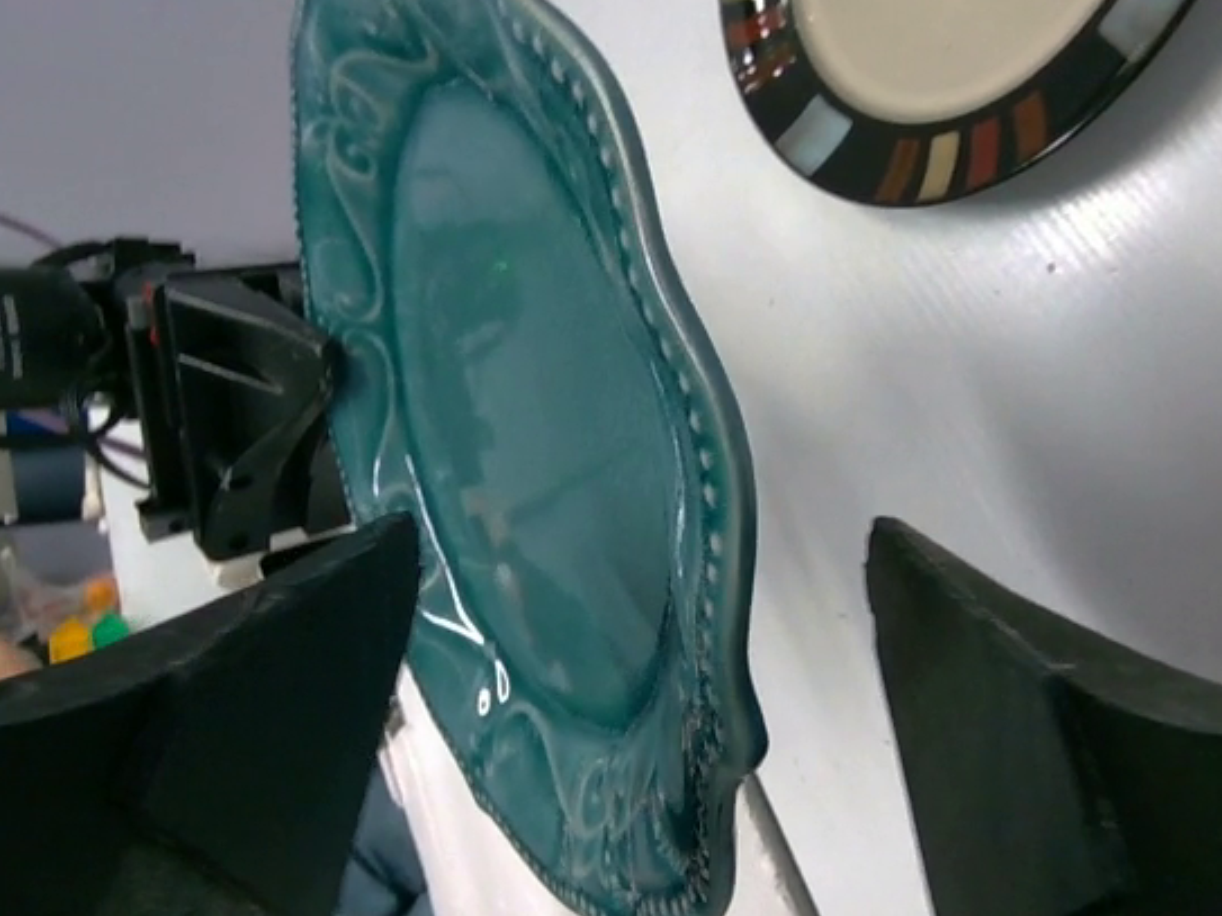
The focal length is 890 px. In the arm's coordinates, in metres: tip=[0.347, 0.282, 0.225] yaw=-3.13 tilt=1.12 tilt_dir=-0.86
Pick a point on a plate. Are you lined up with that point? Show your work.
Plate: pixel (928, 37)
Spot straight below the gripper: (1196, 434)
Error right in the image ≈ -0.096 m
Error up in the image ≈ 0.139 m
Image right, in the arm's axes = (cos(yaw), sin(yaw)) = (cos(-3.13), sin(-3.13)) = (-1.000, -0.012)
Image up, in the arm's axes = (-sin(yaw), cos(yaw)) = (0.012, -1.000)
Move = error right × image right + error up × image up = -0.096 × (-1.000, -0.012) + 0.139 × (0.012, -1.000) = (0.098, -0.138) m
New position = tip + move = (0.347, 0.282) + (0.098, -0.138) = (0.445, 0.144) m
Length of the move = √(0.098² + (-0.138)²) = 0.169 m
Lined up (within 0.02 m)? 0.169 ≥ 0.02, so no
